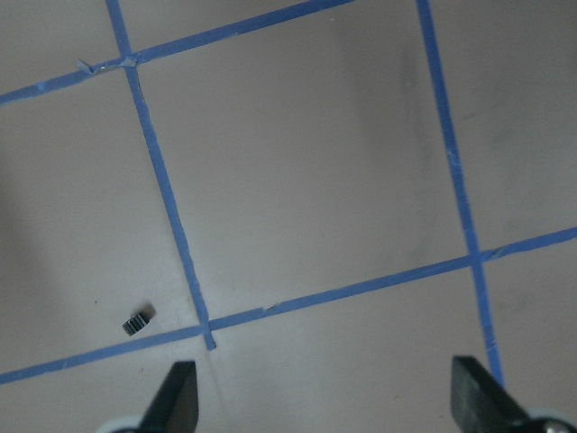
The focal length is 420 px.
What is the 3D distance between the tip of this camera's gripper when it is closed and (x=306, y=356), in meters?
0.235

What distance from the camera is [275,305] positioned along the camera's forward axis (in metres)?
0.377

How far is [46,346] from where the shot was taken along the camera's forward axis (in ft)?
1.276

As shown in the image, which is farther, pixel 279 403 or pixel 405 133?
pixel 279 403

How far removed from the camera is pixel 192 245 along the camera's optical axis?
37.1 centimetres

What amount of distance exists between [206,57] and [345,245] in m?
0.197

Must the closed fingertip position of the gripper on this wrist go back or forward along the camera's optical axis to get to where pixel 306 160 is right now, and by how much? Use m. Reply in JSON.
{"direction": "forward", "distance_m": 0.196}

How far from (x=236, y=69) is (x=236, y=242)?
0.145 m

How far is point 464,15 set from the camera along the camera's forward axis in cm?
33.5

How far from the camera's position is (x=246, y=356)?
15.17 inches

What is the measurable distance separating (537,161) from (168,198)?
1.036 ft

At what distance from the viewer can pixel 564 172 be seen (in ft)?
1.156

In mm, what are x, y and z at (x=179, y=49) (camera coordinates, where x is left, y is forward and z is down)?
(91, 345, -138)

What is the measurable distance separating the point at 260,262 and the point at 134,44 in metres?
0.210

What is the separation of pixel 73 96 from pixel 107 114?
0.105ft

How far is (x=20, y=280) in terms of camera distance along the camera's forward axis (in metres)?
0.380

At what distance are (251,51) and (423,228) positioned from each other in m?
0.208

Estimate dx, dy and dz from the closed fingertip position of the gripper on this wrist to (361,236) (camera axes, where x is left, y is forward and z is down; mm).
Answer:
(-50, 205, -40)

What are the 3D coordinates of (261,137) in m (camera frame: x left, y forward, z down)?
(0.025, 0.355, -0.067)

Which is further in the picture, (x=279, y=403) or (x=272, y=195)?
(x=279, y=403)

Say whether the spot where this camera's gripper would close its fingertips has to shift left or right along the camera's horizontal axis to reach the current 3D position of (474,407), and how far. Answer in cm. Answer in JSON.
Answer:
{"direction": "right", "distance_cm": 4.4}

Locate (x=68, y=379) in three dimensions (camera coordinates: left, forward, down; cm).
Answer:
(20.9, 39.4, 15.3)

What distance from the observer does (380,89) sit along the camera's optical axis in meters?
0.346

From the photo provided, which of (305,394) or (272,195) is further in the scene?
(305,394)

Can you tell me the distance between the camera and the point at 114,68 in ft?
1.144
